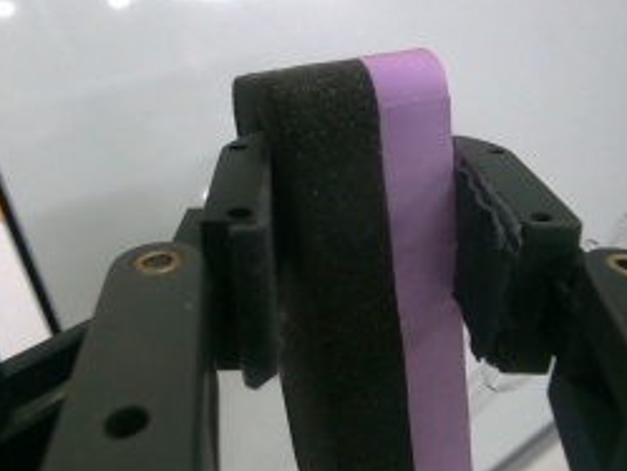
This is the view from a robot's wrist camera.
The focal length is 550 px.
the eraser at 416,295 depth value:
4 inches
sensor-to-board at 172,91 distance:
7 inches
the spot at 610,51 camera range:
11 inches
